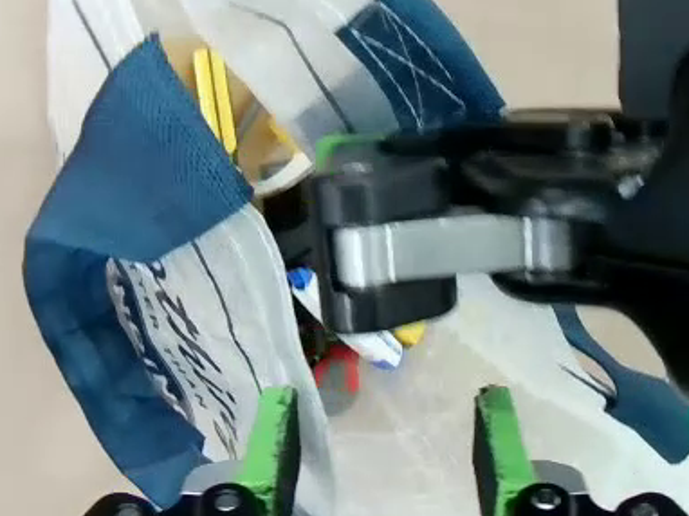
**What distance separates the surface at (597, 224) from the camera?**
Around 8.9 cm.

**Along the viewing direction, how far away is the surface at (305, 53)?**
Around 16.1 cm.

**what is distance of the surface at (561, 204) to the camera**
Around 9.2 cm.

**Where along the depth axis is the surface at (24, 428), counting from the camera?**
Around 38.2 cm.

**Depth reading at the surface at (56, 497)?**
Around 39.3 cm.

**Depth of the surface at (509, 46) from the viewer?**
Around 45.7 cm.

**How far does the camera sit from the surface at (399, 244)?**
Around 9.8 cm.

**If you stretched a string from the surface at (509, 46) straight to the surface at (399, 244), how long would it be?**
Around 40.7 cm.

